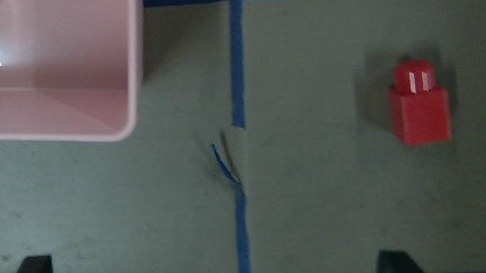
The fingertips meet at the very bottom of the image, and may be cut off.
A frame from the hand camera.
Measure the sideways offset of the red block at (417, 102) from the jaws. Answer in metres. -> Right: 0.160 metres
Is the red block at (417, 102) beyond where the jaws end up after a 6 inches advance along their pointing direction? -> Yes
